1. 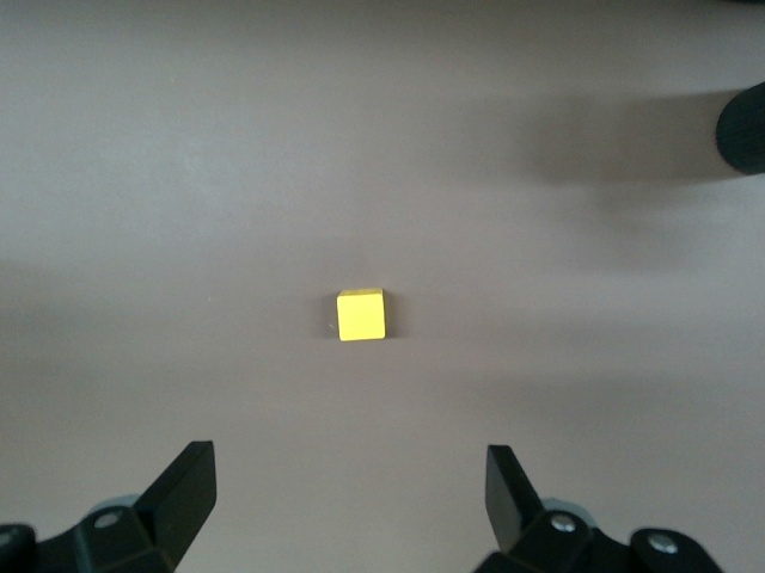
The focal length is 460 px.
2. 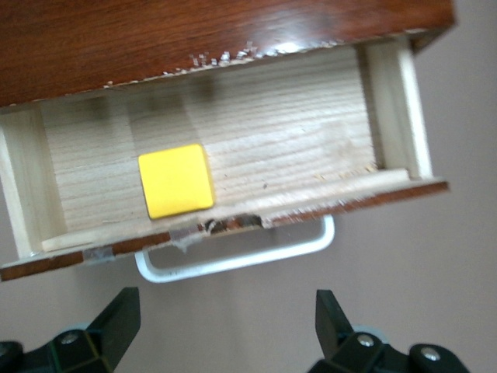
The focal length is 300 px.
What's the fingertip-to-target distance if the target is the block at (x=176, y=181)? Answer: 0.101 m
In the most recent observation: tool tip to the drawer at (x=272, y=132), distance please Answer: 0.164 m
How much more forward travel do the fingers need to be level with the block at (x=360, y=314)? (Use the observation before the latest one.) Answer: 0.338 m
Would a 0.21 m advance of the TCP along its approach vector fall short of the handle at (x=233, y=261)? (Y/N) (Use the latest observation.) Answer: N
